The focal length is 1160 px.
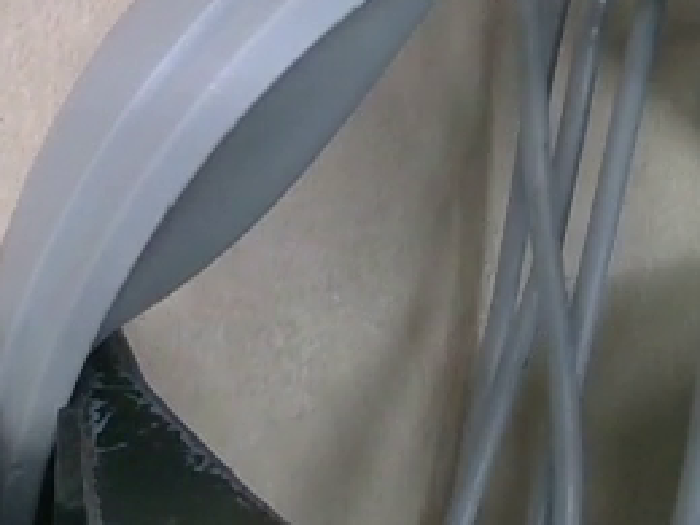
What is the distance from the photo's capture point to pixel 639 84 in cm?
19.8

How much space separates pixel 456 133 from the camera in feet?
0.681

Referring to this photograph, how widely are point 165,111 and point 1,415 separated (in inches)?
1.23

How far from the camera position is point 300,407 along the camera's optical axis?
0.215m

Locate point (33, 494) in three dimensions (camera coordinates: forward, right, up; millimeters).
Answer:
(103, -28, -21)

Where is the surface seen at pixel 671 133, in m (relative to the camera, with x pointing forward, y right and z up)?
(0.215, 0.054, 0.023)

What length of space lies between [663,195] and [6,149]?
4.53 inches

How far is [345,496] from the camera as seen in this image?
0.221m

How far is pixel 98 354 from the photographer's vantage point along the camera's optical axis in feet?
0.400

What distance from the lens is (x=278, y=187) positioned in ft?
0.386

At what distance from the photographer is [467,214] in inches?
8.33

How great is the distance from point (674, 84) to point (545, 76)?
0.094 ft

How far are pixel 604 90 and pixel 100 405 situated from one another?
0.413ft

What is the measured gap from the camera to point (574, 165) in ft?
0.668

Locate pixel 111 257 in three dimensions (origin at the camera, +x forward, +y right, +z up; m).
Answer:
(0.101, -0.021, 0.000)

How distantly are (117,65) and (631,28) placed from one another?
110mm

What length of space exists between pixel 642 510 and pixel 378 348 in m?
0.058

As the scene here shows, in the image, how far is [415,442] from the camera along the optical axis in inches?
8.69
